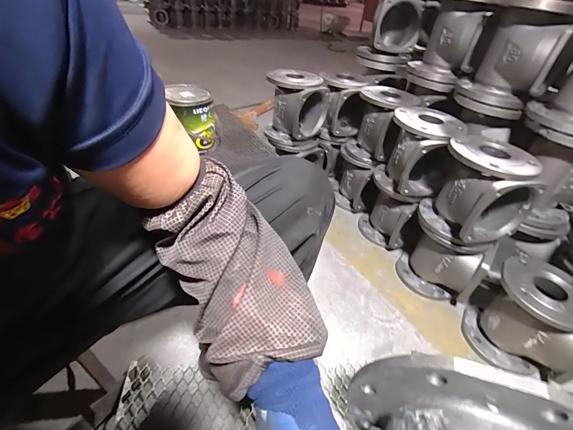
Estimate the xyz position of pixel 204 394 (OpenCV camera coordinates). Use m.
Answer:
(-0.159, 0.349, 0.593)

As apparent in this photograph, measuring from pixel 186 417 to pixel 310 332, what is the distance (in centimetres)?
45.0

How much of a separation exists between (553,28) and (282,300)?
32.79 inches

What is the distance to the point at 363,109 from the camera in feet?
3.531

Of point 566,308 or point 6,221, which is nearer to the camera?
point 6,221

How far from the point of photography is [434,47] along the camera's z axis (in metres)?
0.903

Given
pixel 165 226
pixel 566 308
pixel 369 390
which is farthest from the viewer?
pixel 566 308

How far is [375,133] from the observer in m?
0.937

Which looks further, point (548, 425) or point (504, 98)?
point (504, 98)

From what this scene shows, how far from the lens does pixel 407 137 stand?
2.520 ft

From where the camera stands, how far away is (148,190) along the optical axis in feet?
0.796

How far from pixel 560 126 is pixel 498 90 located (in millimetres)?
181

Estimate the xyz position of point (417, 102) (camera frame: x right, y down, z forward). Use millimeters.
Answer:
(385, -331, 899)

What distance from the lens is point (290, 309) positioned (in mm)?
275

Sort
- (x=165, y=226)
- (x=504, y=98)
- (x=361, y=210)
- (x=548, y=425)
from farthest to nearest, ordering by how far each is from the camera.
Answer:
(x=361, y=210), (x=504, y=98), (x=548, y=425), (x=165, y=226)

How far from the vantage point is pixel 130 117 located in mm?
197

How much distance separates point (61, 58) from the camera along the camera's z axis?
152 mm

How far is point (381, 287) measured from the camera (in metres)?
0.850

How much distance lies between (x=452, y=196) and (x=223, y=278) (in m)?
0.610

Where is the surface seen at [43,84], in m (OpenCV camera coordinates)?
(-0.122, -0.066, 0.153)

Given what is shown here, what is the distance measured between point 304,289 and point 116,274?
0.218m

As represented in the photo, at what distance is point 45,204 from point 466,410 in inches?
18.28

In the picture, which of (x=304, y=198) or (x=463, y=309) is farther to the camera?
(x=463, y=309)
